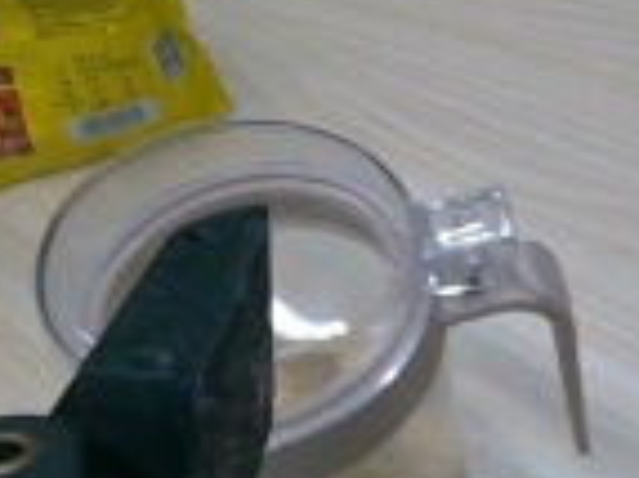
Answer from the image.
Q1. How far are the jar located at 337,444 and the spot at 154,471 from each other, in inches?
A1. approx. 4.3 in

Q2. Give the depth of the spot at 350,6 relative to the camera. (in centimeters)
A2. approx. 45.3 cm

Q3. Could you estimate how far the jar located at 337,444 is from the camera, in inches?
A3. approx. 7.1 in

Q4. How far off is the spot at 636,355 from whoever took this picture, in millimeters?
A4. approx. 284 mm

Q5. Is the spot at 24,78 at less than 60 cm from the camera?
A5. yes

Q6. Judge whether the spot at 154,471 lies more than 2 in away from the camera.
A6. yes

